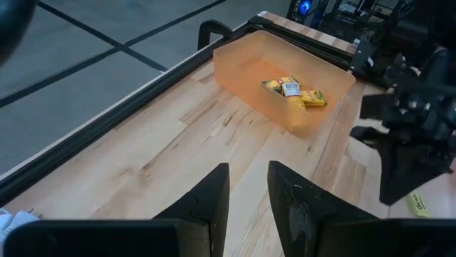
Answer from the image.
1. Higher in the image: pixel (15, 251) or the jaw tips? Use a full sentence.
In the image, the jaw tips appear higher than pixel (15, 251).
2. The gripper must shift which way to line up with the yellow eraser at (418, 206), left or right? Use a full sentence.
Relative to my fingers, the yellow eraser at (418, 206) is on my right.
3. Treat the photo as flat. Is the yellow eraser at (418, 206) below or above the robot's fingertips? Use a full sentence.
The yellow eraser at (418, 206) appears below the robot's fingertips in the photo.
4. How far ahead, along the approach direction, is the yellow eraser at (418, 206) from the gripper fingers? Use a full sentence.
The gripper's remaining advance to be level with the yellow eraser at (418, 206) is 20.8 centimetres.
